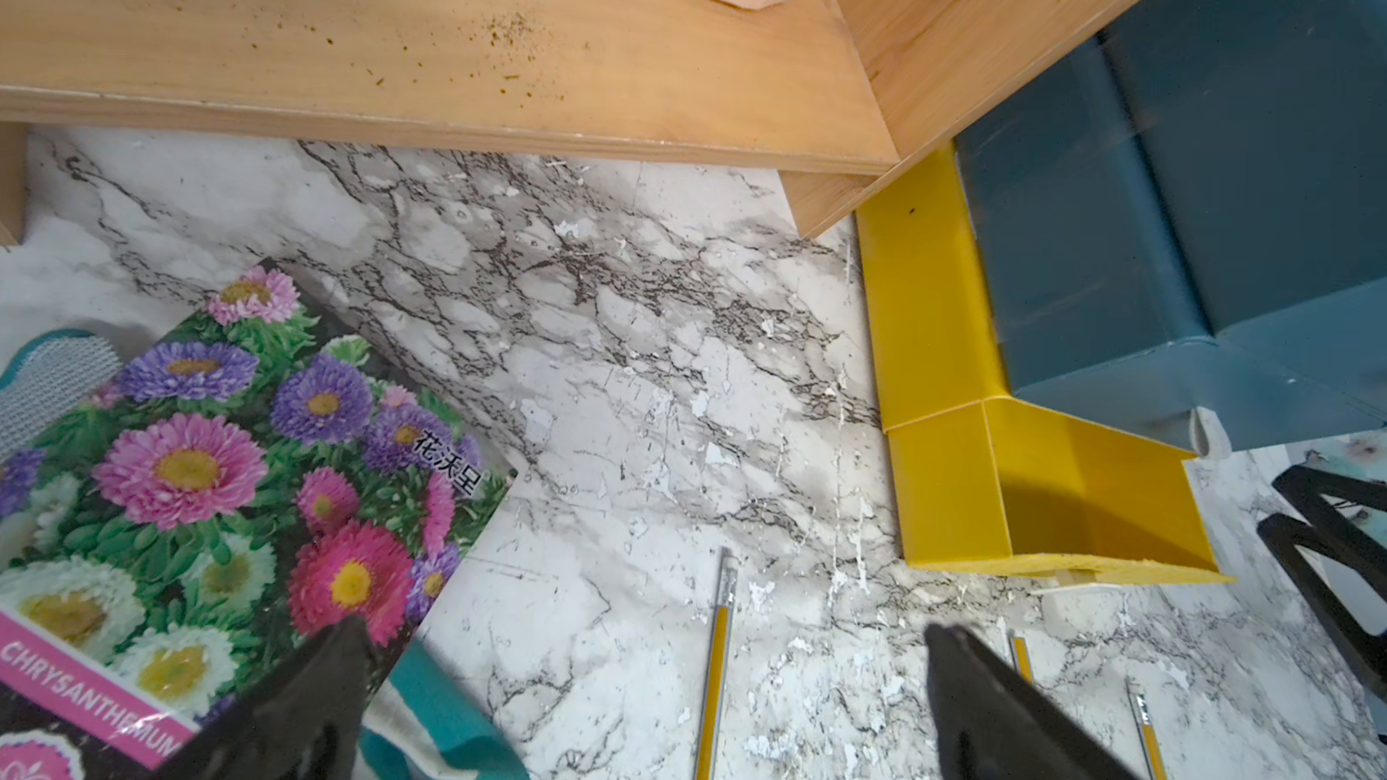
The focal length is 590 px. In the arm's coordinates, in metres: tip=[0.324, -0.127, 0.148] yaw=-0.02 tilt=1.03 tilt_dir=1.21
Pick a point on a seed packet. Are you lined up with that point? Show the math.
Seed packet: at (159, 478)
Going straight down, the gripper lands at: (453, 649)
Error right in the image ~ -0.091 m
Error up in the image ~ 0.040 m
Image right, in the arm's axes = (cos(yaw), sin(yaw)) = (cos(-0.02), sin(-0.02)) = (1.000, -0.020)
Image up, in the arm's axes = (-sin(yaw), cos(yaw)) = (0.020, 1.000)
Move = error right * image right + error up * image up = -0.091 * (1.000, -0.020) + 0.040 * (0.020, 1.000) = (-0.090, 0.042) m
Target = tip + move = (0.324, -0.127) + (-0.090, 0.042) = (0.234, -0.085) m
Length of the move = sqrt((-0.090)**2 + 0.042**2) = 0.099 m
Lined up (within 0.02 m)? 0.099 >= 0.02, so no
